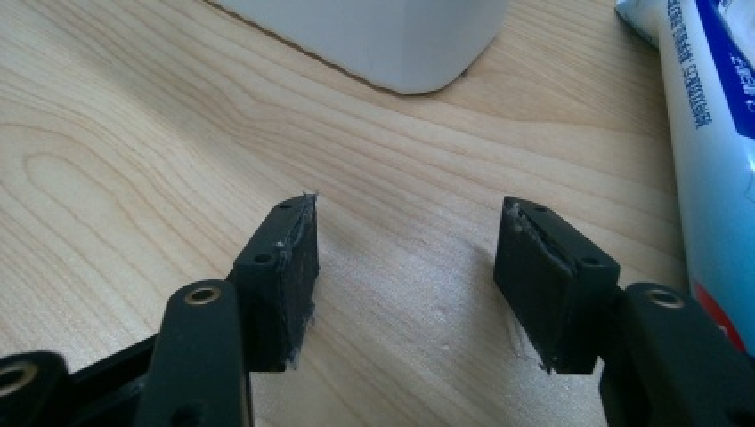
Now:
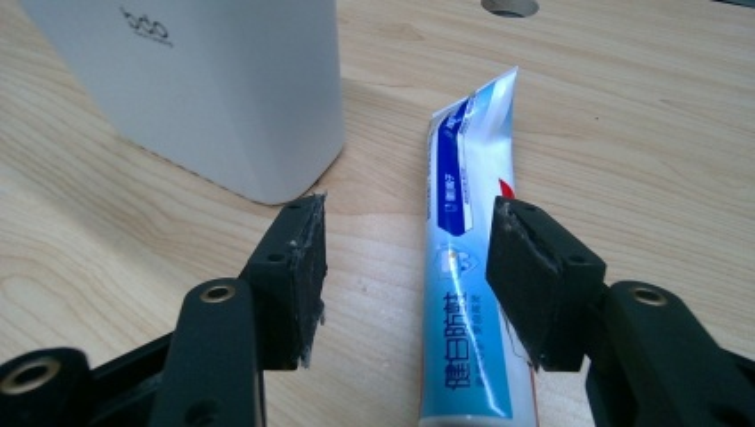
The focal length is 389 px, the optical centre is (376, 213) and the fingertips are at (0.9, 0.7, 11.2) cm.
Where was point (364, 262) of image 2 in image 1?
[547, 187]
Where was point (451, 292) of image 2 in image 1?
out of view
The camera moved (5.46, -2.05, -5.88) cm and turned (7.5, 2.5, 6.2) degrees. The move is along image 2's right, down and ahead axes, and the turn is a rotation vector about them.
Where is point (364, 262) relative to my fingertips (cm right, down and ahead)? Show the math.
In image 1: (547, 187)
Lens distortion: small
Corrected for the turn = (547, 187) rotated by (-7.5, -2.5, -6.2) degrees = (526, 221)
Disparity in x = 526 - 364 = 162 px
Pixels from centre = 526 - 376 = 150 px
Depth = (focal length * move right - pixels from centre * move ahead) / disparity = (389 * 5.46 - 150 * (-5.88)) / 162 = (2123.94 - (-882)) / 162 = 3005.94 / 162 = 18.6 cm
Right of the camera = (x - centre x) * depth / focal length = (364 - 376) * 18.6 / 389 = -0.6 cm
Down from the camera = (y - centre y) * depth / focal length = (262 - 213) * 18.6 / 389 = 2.3 cm
From the fingertips = (right, down, depth) - fingertips = (-0.6, 2.3, 18.6) - (0.9, 0.7, 11.2) = (-1.5, 1.6, 7.4) cm
Between the fingers? no
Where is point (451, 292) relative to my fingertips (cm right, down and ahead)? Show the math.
In image 1: out of view, so can't triangulate
Depth ≈ 13.6 cm
Right of the camera = (x - centre x) * depth / focal length = (451 - 376) * 13.6 / 389 = 2.6 cm
Down from the camera = (y - centre y) * depth / focal length = (292 - 213) * 13.6 / 389 = 2.8 cm
From the fingertips = (right, down, depth) - fingertips = (2.6, 2.8, 13.6) - (0.9, 0.7, 11.2) = (1.7, 2.1, 2.4) cm
Between the fingers? no
